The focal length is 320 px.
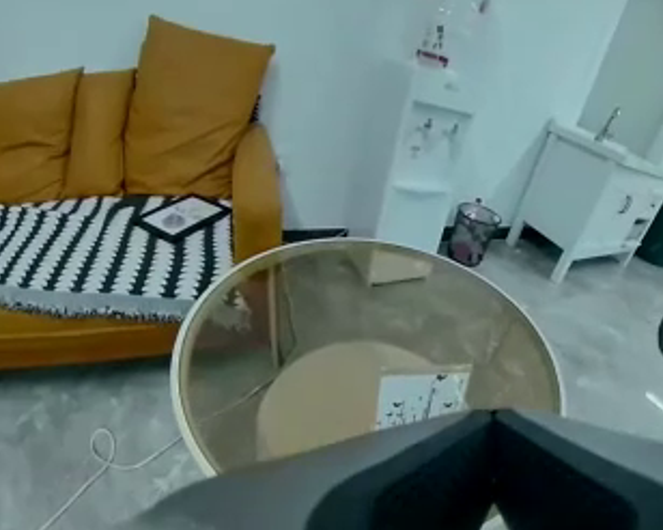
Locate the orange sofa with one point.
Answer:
(24, 141)

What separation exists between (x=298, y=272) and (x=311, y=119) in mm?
672

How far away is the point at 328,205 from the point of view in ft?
4.43

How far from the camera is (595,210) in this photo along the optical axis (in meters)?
1.11

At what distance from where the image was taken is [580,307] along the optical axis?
122.0 centimetres

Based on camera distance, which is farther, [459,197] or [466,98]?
[459,197]

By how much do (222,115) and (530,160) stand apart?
138.3 centimetres

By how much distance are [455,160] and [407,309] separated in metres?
0.59

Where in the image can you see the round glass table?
(218, 335)

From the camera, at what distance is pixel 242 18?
91.0cm

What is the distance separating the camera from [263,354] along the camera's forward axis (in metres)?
0.75

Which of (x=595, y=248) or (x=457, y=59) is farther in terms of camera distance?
(x=595, y=248)

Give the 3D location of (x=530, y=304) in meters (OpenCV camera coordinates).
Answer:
(0.841, 0.193, 1.227)

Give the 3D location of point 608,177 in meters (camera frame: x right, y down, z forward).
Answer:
(1.160, -0.388, 1.020)

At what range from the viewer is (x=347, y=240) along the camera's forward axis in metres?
0.71

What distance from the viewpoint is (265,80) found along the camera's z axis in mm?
1035

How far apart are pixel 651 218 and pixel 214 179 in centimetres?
229.6

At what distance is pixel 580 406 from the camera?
2.647 feet

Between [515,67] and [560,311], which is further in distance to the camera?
[560,311]
